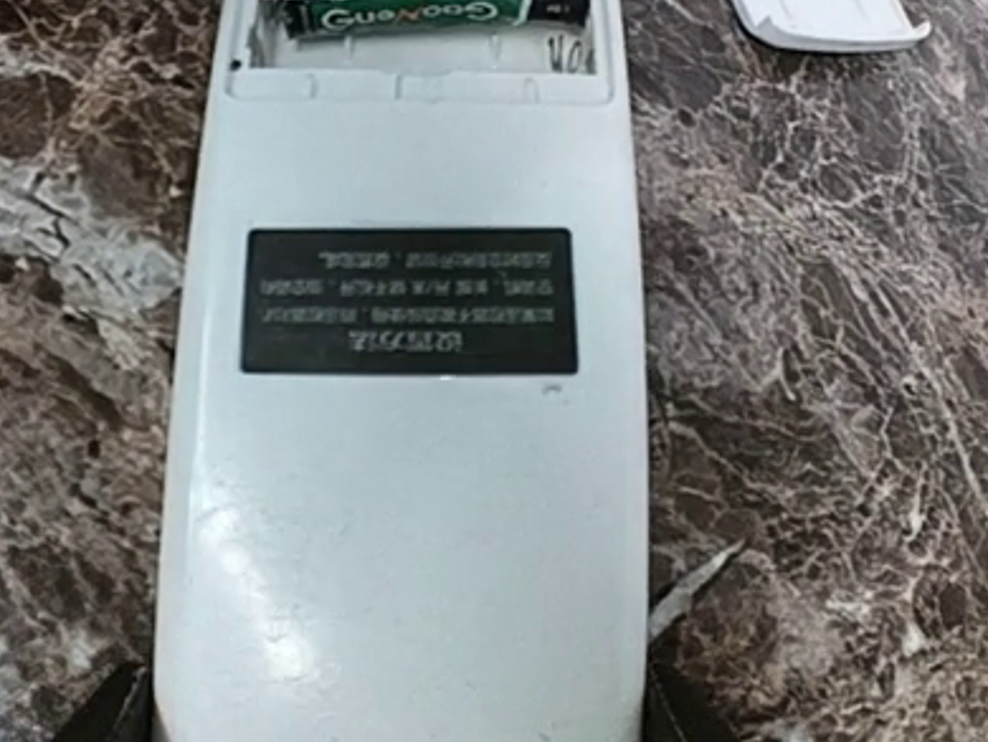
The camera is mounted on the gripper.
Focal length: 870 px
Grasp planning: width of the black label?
1.6 cm.
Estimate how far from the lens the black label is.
9.6 cm.
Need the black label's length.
3.7 cm.
